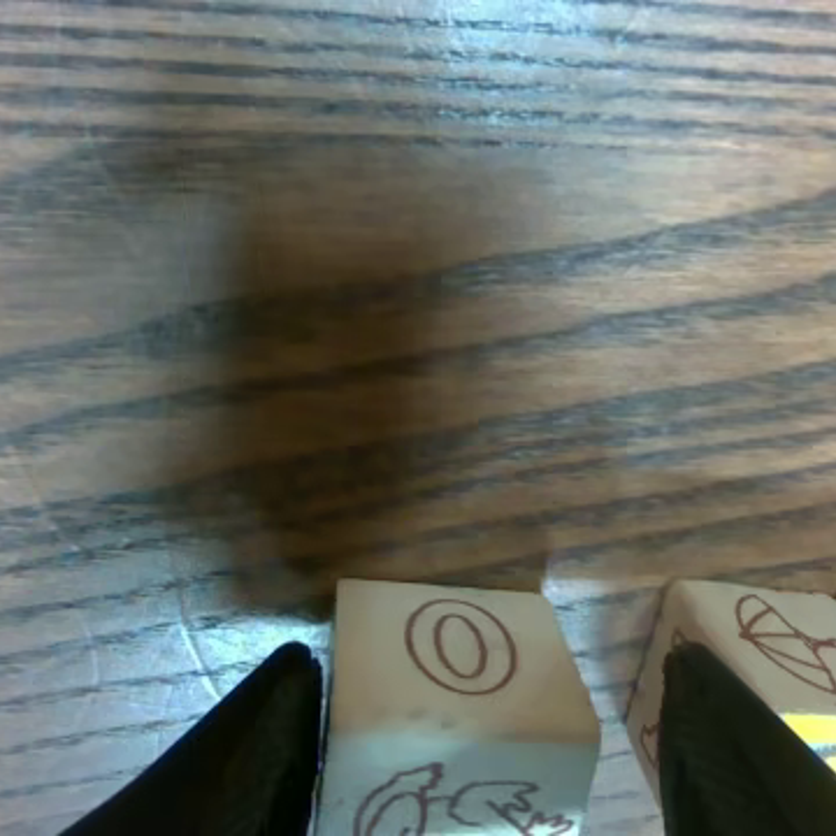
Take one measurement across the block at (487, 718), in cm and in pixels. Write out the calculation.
True size ≈ 2.9 cm
Endpoints: (330, 706), (596, 728)
Size in the image = sqrt((596 - 330)^2 + (728 - 706)^2) = 267 px
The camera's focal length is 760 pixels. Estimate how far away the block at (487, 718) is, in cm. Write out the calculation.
Depth = focal length * true size / size in the image = 760 * 2.9 / 267 = 8.3 cm
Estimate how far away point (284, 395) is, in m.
0.096
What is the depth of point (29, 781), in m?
0.109
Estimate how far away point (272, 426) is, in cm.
9.7
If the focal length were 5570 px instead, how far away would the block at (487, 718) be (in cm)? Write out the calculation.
Depth = focal length * true size / size in the image = 5570 * 2.9 / 267 = 60.5 cm
